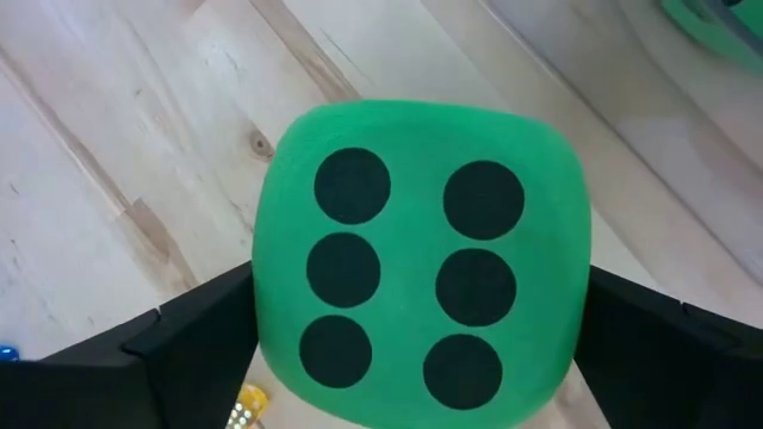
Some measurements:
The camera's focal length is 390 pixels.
<question>Distance between end-effector fingertips and the green die at x=422, y=250? Roughly is fine.</question>
<answer>3 cm.</answer>
